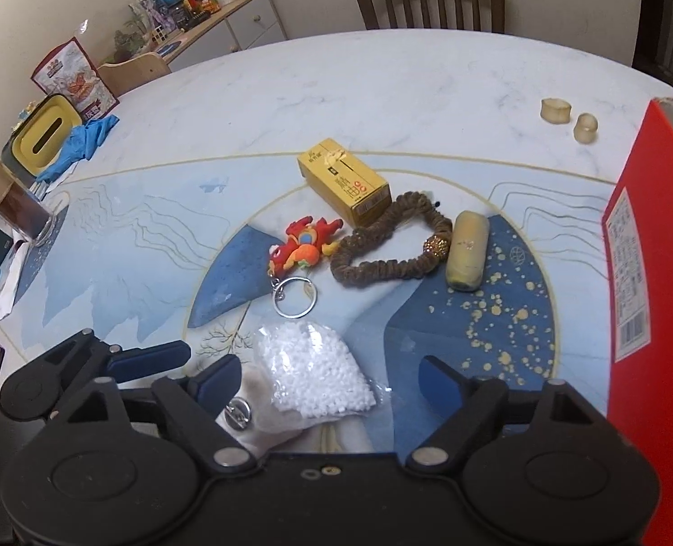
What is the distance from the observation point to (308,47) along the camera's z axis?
1.429ft

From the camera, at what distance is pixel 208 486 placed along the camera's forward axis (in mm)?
47

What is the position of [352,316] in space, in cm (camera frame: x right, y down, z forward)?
(0.9, 2.6, 20.3)

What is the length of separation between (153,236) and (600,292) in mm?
374

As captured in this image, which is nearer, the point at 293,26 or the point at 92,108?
the point at 92,108

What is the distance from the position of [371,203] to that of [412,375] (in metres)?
0.110

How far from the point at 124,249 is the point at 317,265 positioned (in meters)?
0.222

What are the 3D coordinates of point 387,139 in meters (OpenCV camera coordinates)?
(0.045, -0.118, 0.278)

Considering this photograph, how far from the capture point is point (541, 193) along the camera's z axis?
213mm

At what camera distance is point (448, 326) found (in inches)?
7.29

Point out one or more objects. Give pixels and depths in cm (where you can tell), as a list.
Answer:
- red toy keychain (306, 247): 22.1 cm
- jar (19, 209)
- tan capsule (468, 249): 18.7 cm
- red box (647, 263)
- tissue box (44, 134)
- brown scrunchie (387, 245): 22.1 cm

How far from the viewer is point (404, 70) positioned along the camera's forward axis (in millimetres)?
335

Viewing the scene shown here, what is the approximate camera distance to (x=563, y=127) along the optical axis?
24.0 cm

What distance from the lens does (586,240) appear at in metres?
0.185

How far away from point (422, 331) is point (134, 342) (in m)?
0.222

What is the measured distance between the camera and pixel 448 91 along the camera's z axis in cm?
29.7

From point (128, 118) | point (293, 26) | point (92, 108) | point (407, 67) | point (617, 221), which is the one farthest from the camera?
point (293, 26)
